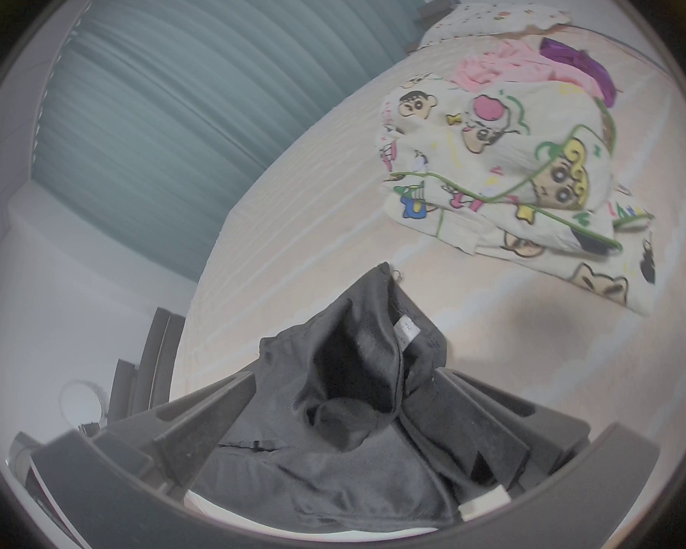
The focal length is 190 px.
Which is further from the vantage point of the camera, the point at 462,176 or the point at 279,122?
the point at 279,122

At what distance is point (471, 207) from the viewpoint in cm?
12.5

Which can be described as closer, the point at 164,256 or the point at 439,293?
the point at 439,293

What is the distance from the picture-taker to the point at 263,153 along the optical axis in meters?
1.23

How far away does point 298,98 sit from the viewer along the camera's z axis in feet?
3.25

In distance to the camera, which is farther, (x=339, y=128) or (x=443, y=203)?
(x=339, y=128)

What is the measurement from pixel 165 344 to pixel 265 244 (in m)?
1.95

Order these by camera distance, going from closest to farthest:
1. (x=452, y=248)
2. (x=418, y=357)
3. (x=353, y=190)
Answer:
(x=418, y=357), (x=452, y=248), (x=353, y=190)

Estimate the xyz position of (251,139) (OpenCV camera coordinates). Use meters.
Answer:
(-0.645, -0.956, 1.135)

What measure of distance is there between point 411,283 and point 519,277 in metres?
0.09

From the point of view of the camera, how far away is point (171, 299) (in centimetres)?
177.0

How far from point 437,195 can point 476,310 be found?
92 mm

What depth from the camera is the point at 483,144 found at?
0.348ft

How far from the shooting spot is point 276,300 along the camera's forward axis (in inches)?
11.31

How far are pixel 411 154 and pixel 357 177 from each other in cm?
14.8

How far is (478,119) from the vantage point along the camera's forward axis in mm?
110

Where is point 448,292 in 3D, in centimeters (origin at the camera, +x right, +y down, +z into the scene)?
(8.3, 1.4, 14.3)

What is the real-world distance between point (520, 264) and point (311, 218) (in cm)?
30.6

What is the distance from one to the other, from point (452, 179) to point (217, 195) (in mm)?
1815

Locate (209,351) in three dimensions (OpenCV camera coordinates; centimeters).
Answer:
(-31.0, 17.7, 38.0)

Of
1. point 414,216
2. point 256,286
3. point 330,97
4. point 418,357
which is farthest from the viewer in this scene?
point 330,97

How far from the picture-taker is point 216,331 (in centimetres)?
39.7

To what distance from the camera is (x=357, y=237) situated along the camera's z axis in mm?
238
